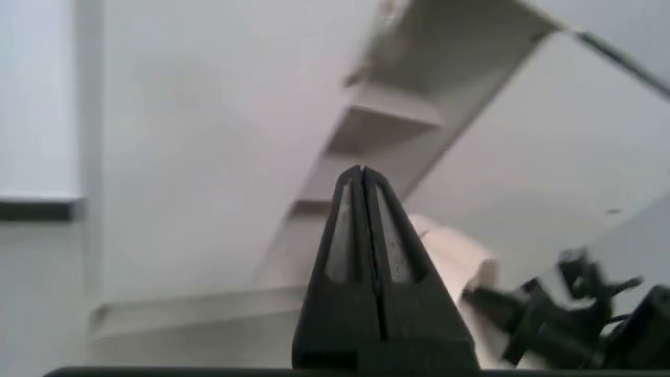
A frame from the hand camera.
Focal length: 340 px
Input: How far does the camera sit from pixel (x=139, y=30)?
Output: 0.275 m.
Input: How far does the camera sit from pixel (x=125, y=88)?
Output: 0.299 m.
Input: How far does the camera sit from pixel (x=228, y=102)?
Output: 0.355 m.
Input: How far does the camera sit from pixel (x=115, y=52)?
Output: 0.277 m.
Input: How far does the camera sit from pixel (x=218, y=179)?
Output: 0.415 m.
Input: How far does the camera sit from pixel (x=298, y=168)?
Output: 0.464 m.
